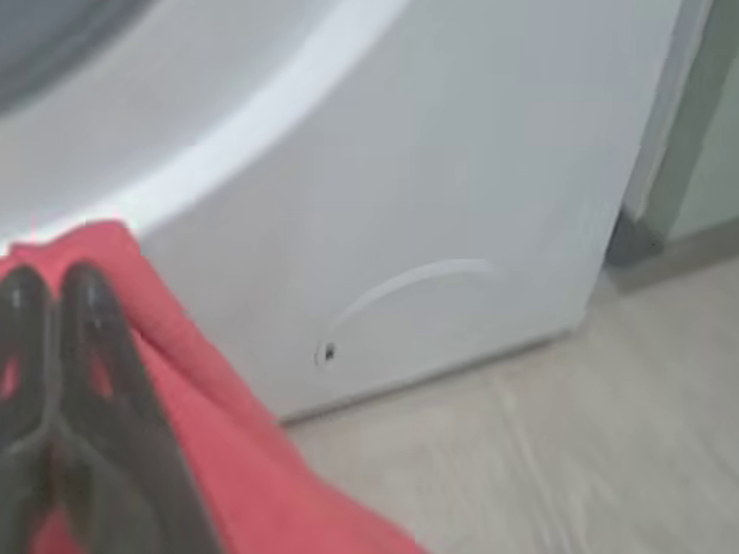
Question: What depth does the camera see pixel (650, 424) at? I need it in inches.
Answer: 23.0 inches or so.

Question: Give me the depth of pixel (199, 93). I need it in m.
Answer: It's roughly 0.335 metres from the lens.

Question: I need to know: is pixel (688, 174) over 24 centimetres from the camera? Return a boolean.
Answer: True

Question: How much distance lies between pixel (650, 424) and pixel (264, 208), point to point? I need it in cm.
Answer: 30.9 centimetres

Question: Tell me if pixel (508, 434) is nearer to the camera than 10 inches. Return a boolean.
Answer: False

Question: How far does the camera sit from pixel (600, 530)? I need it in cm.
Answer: I'd estimate 54.5 centimetres.

